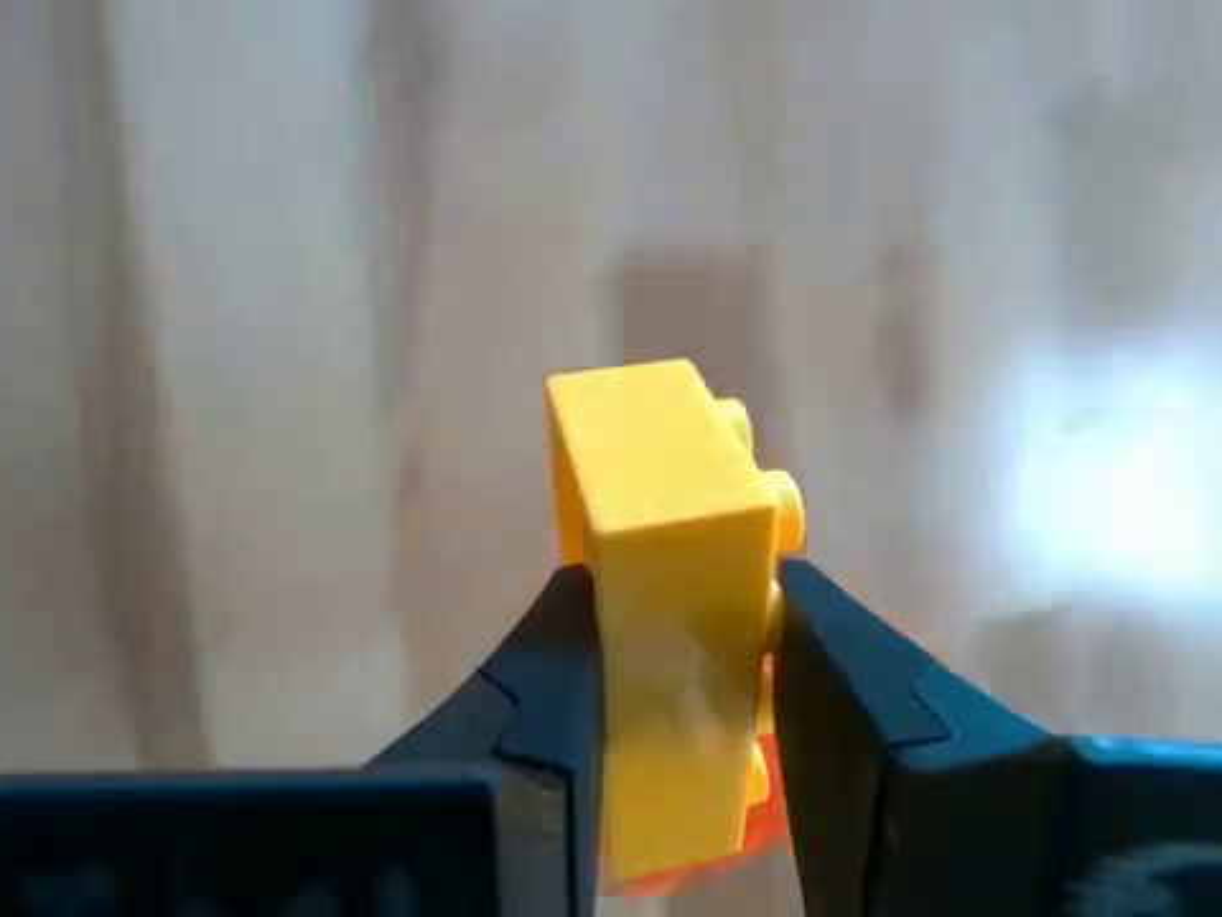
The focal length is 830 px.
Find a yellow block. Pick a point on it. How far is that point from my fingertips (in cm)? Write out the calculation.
Where the fingertips would meet: at (677, 600), depth: about 10.9 cm
Yellow block: at (658, 551), depth: about 8.9 cm
Forward = object depth - fingertip depth = 8.9 - 10.9 = -2.0 cm
Right of the fingertips: about -0.4 cm
Down from the fingertips: about -0.9 cm
Straight-line distance = sqrt(forward^2 + right^2 + down^2) = sqrt((-2.0)^2 + (-0.4)^2 + (-0.9)^2) = 2.2 cm
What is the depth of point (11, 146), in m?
0.132
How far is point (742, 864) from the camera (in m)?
0.198
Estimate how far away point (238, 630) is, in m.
0.150
